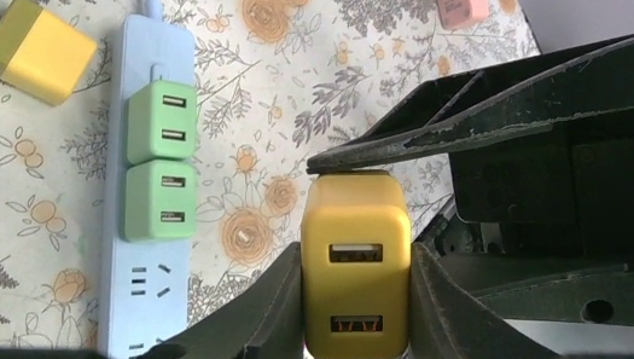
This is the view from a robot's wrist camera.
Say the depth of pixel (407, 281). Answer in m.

~0.118 m

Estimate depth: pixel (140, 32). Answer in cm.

~32.2 cm

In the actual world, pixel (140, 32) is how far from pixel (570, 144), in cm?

~25.5 cm

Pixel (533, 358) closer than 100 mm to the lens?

Yes

